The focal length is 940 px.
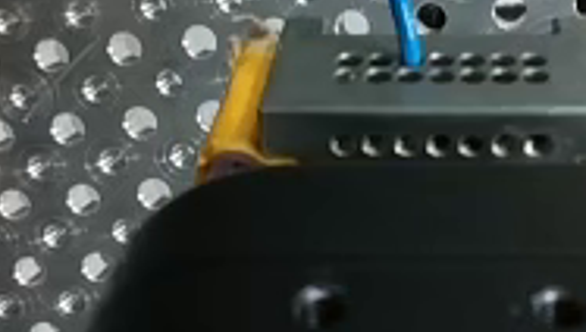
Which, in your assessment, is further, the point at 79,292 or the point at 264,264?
the point at 79,292

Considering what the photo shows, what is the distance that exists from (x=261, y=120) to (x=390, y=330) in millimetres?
48

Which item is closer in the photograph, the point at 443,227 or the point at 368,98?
the point at 443,227

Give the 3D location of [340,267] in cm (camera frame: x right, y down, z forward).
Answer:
(0.4, 0.8, 7.7)

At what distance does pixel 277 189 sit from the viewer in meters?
0.087

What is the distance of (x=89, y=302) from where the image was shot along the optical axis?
279mm

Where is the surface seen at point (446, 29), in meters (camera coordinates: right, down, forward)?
(0.039, -0.034, 0.233)

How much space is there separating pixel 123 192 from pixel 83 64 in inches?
1.44

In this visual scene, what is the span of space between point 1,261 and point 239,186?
0.684 ft

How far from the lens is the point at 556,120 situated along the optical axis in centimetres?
10.7

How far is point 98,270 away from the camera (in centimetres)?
27.5

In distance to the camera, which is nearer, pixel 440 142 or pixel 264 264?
pixel 264 264

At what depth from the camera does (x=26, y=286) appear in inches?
11.06

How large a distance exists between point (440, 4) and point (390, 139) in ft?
0.418

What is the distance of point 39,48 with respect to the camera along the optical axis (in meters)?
0.257

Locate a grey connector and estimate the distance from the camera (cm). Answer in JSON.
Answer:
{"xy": [449, 111], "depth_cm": 10.8}

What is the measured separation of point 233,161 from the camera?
0.116 metres

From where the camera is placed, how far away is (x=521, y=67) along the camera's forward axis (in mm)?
114
